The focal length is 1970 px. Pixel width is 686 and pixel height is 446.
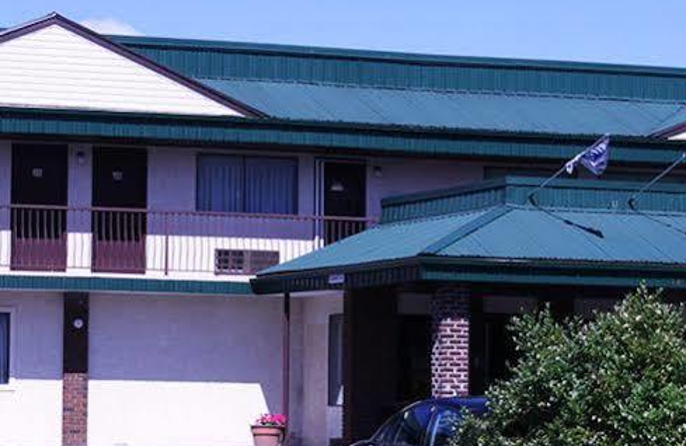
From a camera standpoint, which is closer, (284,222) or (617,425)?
(617,425)

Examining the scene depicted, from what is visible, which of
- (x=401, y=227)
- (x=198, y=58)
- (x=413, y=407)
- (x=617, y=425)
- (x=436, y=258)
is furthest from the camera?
(x=198, y=58)

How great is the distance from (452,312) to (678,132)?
11.3 metres

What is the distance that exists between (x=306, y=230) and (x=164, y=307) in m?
3.04

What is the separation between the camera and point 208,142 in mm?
36237

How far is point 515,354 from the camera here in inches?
1339

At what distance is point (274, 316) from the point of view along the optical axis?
37.4 metres

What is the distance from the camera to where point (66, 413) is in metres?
35.8

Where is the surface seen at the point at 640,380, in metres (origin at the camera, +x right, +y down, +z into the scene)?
(2.37, 1.26, 15.75)

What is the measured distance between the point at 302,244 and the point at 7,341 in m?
5.76

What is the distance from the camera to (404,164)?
38318 millimetres

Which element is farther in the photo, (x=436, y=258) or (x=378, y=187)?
(x=378, y=187)

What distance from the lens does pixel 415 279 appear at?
29045mm

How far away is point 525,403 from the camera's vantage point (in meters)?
16.0

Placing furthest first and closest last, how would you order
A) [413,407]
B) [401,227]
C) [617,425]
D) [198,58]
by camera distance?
[198,58]
[401,227]
[413,407]
[617,425]

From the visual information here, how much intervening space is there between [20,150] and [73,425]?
5143 mm

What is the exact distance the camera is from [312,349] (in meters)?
37.1

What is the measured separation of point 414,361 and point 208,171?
18.7ft

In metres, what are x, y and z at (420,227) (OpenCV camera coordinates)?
(1.30, 0.08, 33.34)

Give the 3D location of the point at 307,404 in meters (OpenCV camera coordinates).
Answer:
(-0.66, 3.40, 36.92)

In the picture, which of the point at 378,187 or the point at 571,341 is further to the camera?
the point at 378,187

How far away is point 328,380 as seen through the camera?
36.2 metres

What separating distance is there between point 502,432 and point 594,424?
88 cm
